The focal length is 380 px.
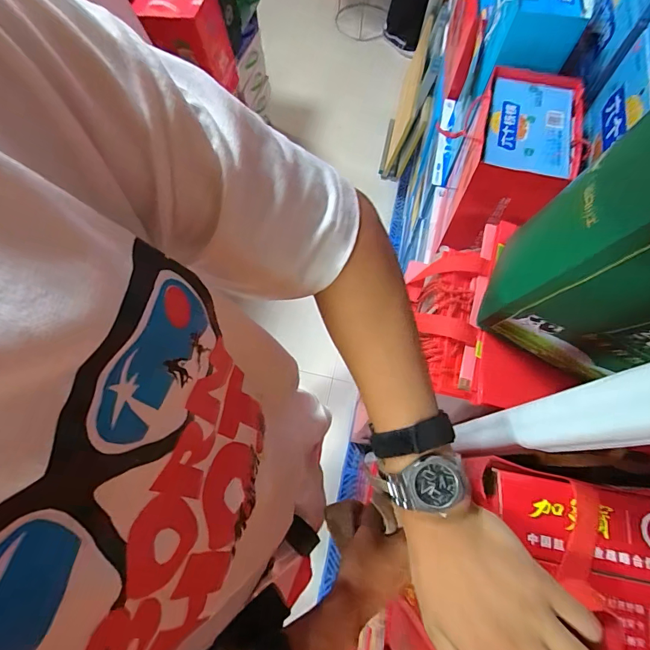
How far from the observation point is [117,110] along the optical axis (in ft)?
0.59

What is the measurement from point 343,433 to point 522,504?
3.895ft

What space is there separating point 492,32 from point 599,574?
0.85 m

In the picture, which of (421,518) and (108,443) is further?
(421,518)

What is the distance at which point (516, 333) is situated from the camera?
20.48 inches

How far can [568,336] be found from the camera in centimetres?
46.7

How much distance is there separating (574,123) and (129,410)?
2.549 feet

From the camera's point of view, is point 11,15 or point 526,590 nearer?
point 11,15

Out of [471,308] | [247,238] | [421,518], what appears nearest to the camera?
[247,238]

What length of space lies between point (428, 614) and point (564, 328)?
1.134 ft

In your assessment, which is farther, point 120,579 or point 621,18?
point 621,18

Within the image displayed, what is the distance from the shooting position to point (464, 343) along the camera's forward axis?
0.55m

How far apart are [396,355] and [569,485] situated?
17.6cm

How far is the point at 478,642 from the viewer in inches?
10.12

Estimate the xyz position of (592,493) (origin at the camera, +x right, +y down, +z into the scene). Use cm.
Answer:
(21.5, 13.6, 30.9)

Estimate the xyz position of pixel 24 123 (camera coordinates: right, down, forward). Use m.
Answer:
(-0.120, -0.081, 0.154)

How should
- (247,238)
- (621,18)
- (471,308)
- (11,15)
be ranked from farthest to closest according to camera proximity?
(621,18) > (471,308) > (247,238) > (11,15)

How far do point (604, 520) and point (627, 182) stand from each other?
0.27 meters

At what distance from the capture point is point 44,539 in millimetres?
160

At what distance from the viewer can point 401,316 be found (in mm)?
308

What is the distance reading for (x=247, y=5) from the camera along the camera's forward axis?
131.6 cm

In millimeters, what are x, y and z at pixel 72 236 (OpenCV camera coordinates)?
(-101, -35, 154)

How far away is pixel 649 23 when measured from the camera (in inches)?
22.18
